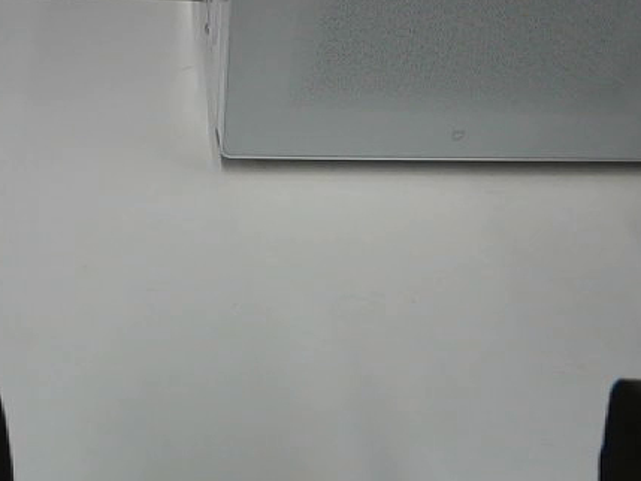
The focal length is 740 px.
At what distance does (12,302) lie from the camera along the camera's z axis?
1.409ft

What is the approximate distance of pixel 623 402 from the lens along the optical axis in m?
0.115

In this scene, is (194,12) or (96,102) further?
(194,12)

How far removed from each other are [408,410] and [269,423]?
0.256ft

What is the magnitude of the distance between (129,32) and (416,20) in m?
0.290

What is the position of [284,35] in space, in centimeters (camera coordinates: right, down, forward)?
(-2.1, -12.2, 44.1)

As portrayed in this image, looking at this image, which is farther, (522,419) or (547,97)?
(547,97)

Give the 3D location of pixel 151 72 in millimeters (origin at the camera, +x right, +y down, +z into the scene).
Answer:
(-137, -136, 598)

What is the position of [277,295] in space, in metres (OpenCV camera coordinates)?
(-0.027, 0.034, 0.456)

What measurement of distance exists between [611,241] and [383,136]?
177 mm

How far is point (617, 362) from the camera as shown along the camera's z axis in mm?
452

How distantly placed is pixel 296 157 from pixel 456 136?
115 mm

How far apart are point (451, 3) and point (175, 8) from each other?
311 mm

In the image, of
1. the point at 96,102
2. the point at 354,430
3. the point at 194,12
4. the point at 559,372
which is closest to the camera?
the point at 354,430

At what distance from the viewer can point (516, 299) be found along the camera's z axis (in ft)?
1.562

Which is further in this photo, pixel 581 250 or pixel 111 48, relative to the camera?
pixel 111 48

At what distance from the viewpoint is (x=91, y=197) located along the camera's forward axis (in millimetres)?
494

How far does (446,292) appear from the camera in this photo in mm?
474

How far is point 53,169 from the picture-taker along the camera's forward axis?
508 mm

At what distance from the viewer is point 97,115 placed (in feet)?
1.812

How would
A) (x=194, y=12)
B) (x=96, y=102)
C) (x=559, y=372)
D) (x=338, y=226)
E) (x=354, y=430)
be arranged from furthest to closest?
(x=194, y=12), (x=96, y=102), (x=338, y=226), (x=559, y=372), (x=354, y=430)

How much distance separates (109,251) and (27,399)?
11.0 cm

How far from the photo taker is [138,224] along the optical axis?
48.2 cm
